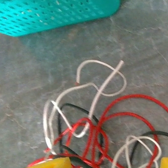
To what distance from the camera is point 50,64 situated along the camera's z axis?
286 mm

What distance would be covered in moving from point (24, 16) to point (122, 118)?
0.176 metres

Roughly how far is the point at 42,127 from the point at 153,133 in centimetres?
14.4

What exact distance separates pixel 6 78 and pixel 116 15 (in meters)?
0.197

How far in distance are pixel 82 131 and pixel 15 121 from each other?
111 mm

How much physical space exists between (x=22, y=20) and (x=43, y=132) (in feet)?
0.484

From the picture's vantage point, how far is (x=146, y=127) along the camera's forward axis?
7.34 inches

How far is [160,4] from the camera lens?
0.222m

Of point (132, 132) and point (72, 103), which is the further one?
point (72, 103)

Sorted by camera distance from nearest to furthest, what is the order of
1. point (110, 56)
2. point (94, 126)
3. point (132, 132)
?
point (132, 132), point (94, 126), point (110, 56)

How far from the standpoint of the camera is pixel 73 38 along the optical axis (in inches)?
10.99

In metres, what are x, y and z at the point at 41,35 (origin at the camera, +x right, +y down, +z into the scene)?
(-0.063, -0.074, 0.315)

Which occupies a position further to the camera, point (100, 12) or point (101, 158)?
point (100, 12)

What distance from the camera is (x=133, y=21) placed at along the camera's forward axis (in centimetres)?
23.5

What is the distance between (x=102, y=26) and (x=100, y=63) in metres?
0.054

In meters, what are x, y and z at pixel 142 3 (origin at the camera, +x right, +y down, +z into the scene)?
(0.073, -0.100, 0.236)

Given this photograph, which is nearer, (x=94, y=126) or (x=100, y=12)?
(x=94, y=126)

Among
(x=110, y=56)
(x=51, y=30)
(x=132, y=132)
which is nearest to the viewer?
(x=132, y=132)

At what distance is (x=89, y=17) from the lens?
0.255 meters

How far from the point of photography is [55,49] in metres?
0.291

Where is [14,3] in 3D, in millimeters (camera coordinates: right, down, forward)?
(-74, -87, 228)

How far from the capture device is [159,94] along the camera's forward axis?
19.0cm

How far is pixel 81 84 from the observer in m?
0.247
